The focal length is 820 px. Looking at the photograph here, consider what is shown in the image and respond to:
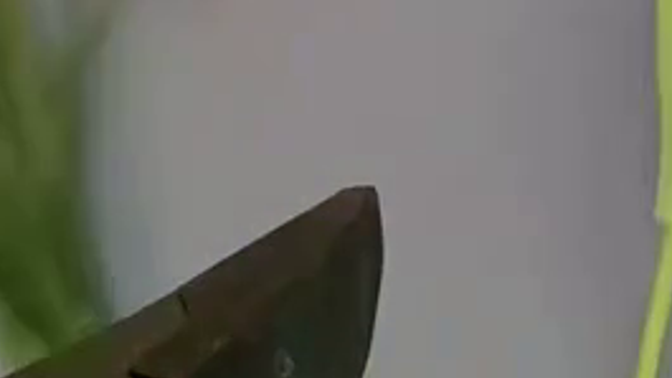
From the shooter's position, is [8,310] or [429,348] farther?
[8,310]

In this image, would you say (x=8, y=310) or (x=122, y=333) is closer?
(x=122, y=333)

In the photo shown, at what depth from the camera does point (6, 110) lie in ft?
0.70

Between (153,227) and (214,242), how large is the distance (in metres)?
0.02

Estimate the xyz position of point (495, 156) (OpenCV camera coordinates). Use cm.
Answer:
(3.3, -0.7, 16.5)

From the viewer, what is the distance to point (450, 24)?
16.4 centimetres

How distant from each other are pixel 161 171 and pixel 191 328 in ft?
0.43

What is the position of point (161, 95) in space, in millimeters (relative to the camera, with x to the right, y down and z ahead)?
(-38, -22, 197)

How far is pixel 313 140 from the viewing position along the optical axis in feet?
0.60

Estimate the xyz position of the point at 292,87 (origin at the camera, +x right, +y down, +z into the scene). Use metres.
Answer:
(-0.008, -0.022, 0.182)

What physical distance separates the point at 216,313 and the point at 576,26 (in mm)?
104

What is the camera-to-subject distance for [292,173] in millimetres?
187

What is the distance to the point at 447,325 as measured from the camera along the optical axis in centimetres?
17.8

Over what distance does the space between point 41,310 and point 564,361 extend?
0.12 meters

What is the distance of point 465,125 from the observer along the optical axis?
0.17 meters

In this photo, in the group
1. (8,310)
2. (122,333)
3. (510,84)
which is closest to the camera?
(122,333)

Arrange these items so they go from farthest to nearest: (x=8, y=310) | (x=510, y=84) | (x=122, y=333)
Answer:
(x=8, y=310) > (x=510, y=84) > (x=122, y=333)

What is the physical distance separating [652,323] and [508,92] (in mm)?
54

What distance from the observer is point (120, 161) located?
206 millimetres

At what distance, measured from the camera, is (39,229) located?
8.48 inches

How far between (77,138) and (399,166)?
8.1cm

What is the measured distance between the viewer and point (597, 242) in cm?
16.0
